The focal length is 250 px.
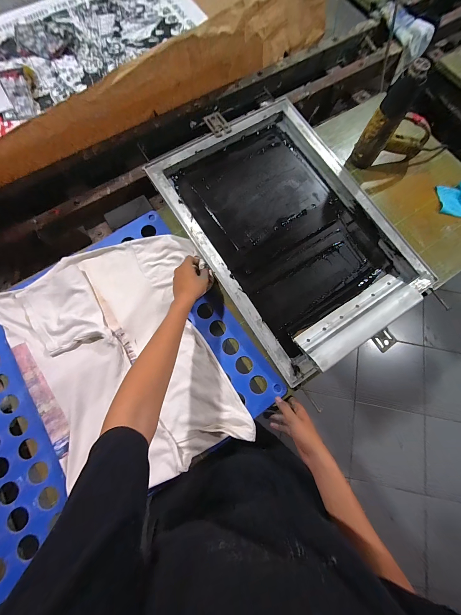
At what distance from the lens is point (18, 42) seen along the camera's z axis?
0.790 m

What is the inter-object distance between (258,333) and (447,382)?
4.919 ft

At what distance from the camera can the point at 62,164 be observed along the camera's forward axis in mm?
662

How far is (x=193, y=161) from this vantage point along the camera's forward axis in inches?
26.09

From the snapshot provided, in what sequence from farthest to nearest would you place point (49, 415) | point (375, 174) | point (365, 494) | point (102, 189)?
point (365, 494)
point (375, 174)
point (102, 189)
point (49, 415)

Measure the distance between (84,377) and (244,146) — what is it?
0.722m

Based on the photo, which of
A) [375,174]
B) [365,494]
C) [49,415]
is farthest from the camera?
[365,494]

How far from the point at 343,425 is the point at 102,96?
5.547 ft

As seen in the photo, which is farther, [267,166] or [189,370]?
[267,166]

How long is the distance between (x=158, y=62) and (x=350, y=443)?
1.759 m

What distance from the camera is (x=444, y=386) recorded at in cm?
141.4

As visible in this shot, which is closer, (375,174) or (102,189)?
(102,189)

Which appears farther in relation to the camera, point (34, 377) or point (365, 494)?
point (365, 494)

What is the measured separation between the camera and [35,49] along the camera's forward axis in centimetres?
78.2

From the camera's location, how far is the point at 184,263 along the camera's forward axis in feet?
1.832

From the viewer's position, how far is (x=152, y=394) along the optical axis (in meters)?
0.360

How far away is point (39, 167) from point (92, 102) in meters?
0.242

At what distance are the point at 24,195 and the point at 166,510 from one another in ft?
2.641

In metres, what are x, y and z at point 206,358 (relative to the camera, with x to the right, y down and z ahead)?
(-0.055, 0.118, 0.571)

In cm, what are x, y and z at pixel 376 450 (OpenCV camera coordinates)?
(78.6, 76.5, 131.5)

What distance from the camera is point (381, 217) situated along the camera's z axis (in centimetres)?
64.0

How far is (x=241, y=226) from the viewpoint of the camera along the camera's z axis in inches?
25.32

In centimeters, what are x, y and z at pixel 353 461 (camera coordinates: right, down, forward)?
(67.1, 84.0, 134.1)
